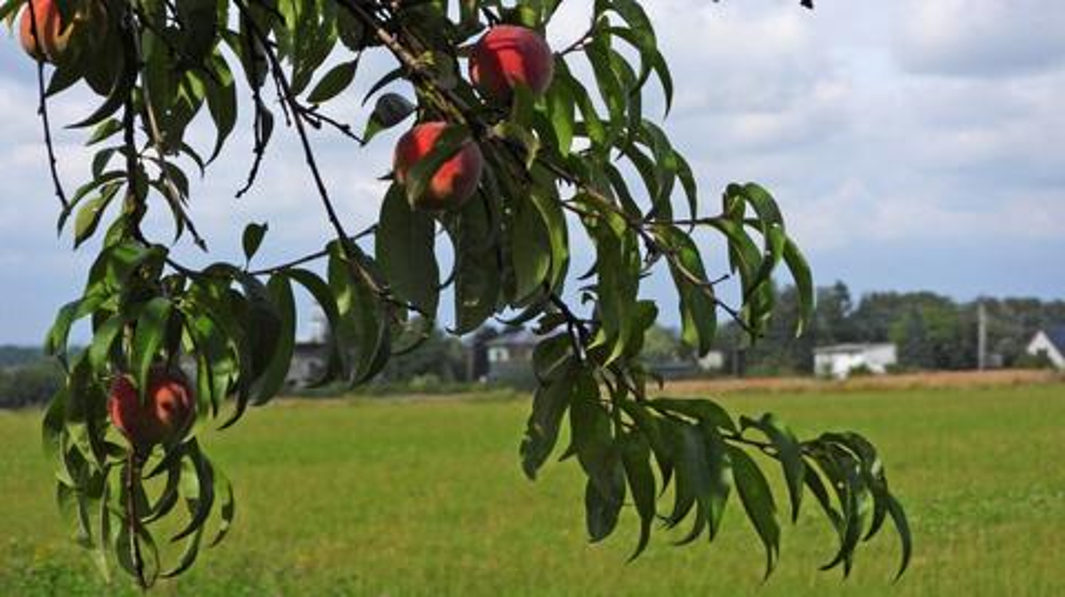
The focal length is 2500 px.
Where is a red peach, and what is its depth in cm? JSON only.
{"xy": [511, 63], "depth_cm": 194.5}
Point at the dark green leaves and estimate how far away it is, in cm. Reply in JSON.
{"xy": [409, 251], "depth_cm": 194.5}
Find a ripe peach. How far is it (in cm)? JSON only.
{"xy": [447, 174], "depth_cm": 184.6}
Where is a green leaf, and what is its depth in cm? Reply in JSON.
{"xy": [757, 502], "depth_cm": 217.9}
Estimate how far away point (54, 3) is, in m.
2.106
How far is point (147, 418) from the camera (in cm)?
198.2
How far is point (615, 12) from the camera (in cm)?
221.1
